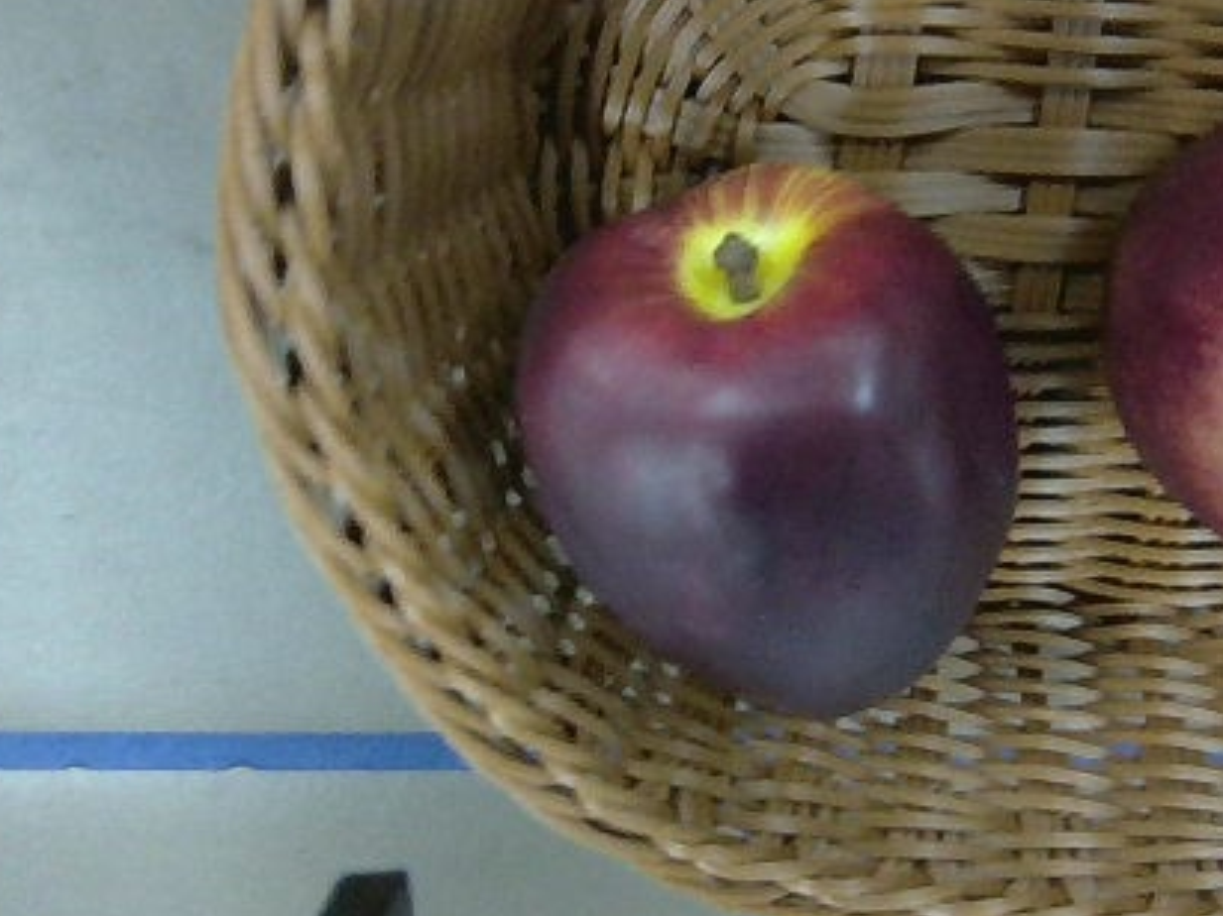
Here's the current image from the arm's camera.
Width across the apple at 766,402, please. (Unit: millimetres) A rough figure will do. 72
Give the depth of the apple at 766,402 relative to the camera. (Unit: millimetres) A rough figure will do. 188
